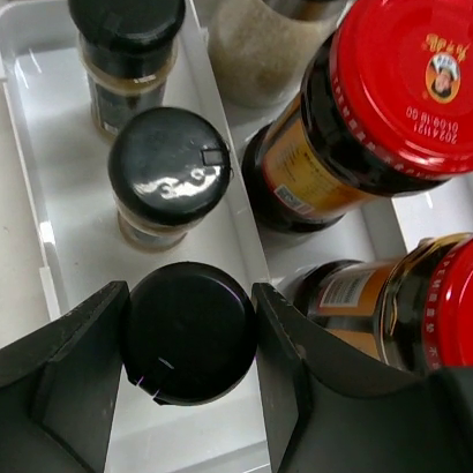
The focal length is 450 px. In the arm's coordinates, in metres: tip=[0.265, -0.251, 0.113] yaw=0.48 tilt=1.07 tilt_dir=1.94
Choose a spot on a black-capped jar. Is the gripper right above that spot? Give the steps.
Black-capped jar: at (187, 346)
Where the gripper would land: (189, 293)
Offset right in the image ≈ -0.004 m
Offset up in the image ≈ -0.016 m
Image right, in the arm's axes = (cos(yaw), sin(yaw)) = (cos(0.48), sin(0.48)) = (0.887, 0.462)
Image up, in the arm's axes = (-sin(yaw), cos(yaw)) = (-0.462, 0.887)
Move = offset right × image right + offset up × image up = -0.004 × (0.887, 0.462) + (-0.016) × (-0.462, 0.887) = (0.004, -0.016) m
Goal = tip + move = (0.265, -0.251) + (0.004, -0.016) = (0.269, -0.267) m
Length of the move = √(0.004² + (-0.016)²) = 0.016 m
Lined up (within 0.02 m)? 0.016 < 0.02, so yes
